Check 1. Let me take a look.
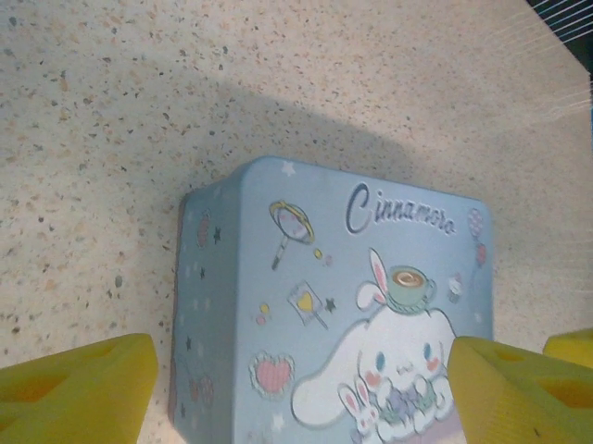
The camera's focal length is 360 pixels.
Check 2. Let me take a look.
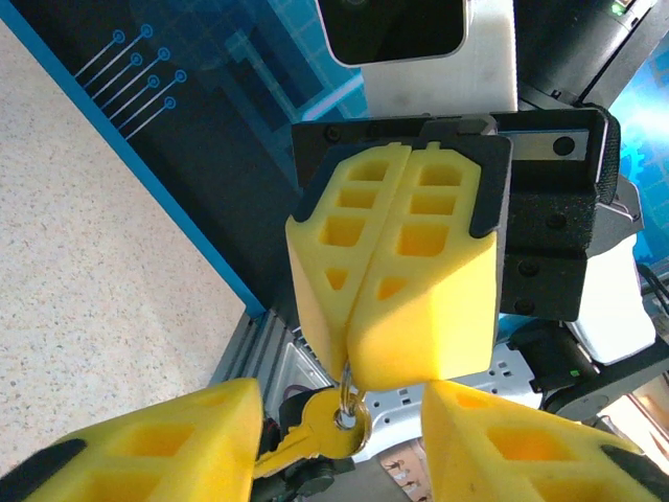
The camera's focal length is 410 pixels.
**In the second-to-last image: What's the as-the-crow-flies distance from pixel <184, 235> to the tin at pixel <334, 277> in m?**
Roughly 0.079 meters in a straight line.

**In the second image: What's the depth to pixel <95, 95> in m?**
About 0.617 meters.

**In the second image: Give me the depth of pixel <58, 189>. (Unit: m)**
Looks like 0.453 meters.

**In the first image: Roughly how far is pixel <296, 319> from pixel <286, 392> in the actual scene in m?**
It comes to 0.026 meters.

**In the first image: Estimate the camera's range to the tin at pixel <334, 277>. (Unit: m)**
Maybe 0.146 meters.

